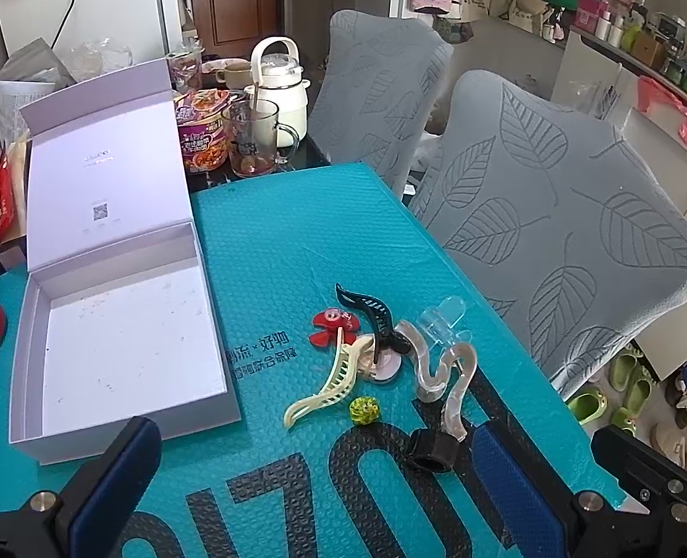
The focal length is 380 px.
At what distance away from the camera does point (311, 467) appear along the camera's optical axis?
291 millimetres

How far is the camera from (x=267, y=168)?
56.0 centimetres

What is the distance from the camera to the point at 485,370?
36.4cm

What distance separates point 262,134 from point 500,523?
0.552 m

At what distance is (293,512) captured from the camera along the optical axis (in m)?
0.263

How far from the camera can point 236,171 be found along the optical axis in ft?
1.839

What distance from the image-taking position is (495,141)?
0.499 metres

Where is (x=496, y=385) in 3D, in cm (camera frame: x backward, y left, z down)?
(-35.3, -15.7, 10.5)

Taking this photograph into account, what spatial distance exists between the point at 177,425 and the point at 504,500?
27.8 cm

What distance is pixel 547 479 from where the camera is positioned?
74 millimetres

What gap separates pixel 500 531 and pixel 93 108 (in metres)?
0.682

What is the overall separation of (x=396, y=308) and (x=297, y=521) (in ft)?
0.785

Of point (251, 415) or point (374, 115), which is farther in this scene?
point (374, 115)

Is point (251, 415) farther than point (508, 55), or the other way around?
point (508, 55)

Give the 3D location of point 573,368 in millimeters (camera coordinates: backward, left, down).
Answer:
(-430, -310, 112)

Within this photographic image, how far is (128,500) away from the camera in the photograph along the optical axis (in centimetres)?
7.5

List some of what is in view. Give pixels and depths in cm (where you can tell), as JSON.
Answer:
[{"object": "black curved clip", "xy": [367, 304], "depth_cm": 38.3}, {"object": "red flower clip", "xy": [327, 324], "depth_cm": 36.7}, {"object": "yellow-green bead", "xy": [364, 410], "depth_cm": 30.9}, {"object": "small black clip", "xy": [431, 450], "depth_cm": 27.2}, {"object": "clear wavy clip", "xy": [445, 379]}, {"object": "teal mat", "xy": [303, 237], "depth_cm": 46.8}]
